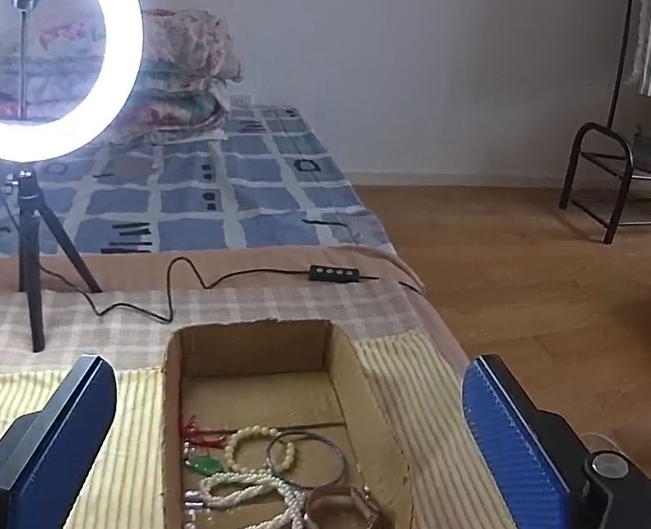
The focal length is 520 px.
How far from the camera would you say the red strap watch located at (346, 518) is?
approx. 0.376 m

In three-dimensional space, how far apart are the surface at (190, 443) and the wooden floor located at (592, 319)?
approx. 1.175 m

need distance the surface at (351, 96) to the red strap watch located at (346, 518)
approx. 1.597 m

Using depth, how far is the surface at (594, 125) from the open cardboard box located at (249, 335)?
approx. 1.713 m

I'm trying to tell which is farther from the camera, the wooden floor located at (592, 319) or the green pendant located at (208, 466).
the wooden floor

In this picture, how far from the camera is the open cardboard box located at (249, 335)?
approx. 0.502 m

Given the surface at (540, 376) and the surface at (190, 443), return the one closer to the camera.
the surface at (190, 443)

